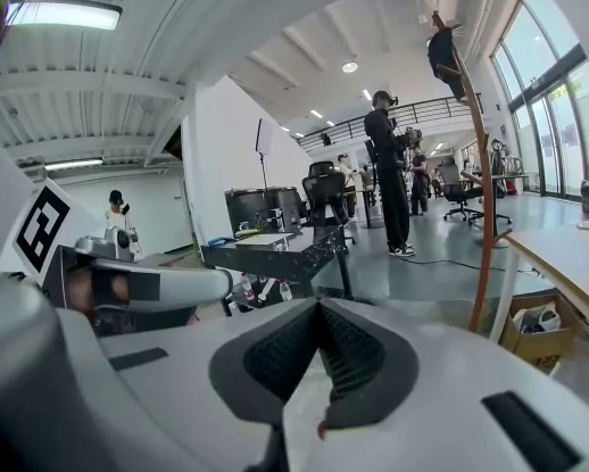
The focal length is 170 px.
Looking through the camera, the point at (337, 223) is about 199.2 cm away.
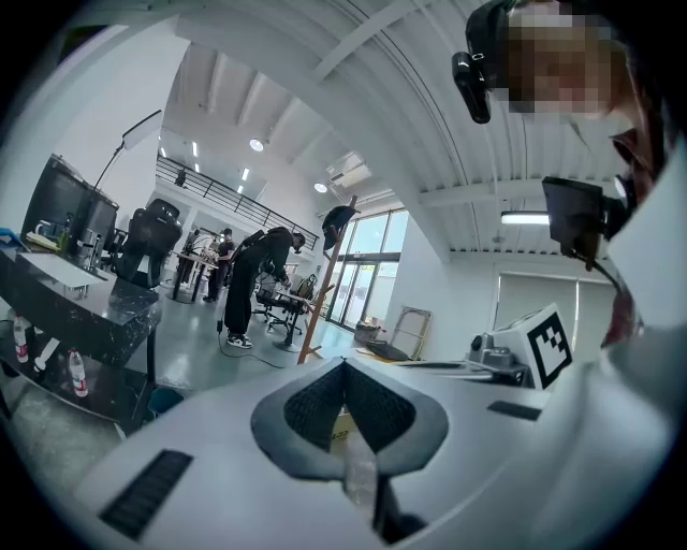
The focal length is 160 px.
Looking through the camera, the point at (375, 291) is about 487.7 cm away.
